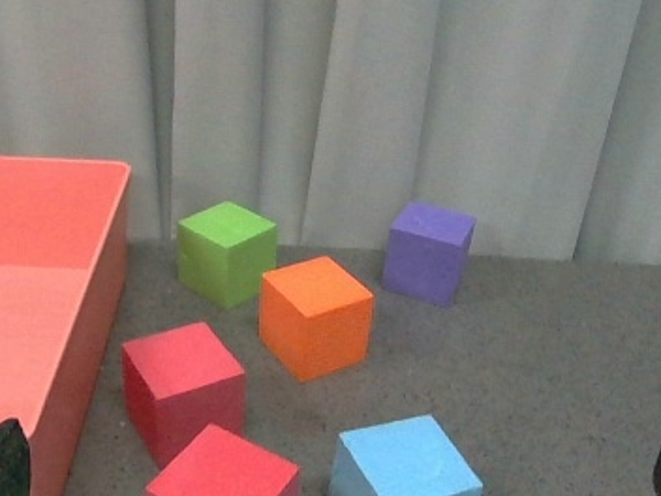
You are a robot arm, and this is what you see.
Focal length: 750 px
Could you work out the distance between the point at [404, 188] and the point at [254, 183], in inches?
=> Around 5.5in.
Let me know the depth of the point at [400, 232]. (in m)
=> Around 0.650m.
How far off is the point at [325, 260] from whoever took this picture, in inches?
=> Around 23.2in.
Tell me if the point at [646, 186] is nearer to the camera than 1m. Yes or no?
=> Yes.
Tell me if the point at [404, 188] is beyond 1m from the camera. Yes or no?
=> No.
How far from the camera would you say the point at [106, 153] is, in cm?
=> Around 67.3cm.
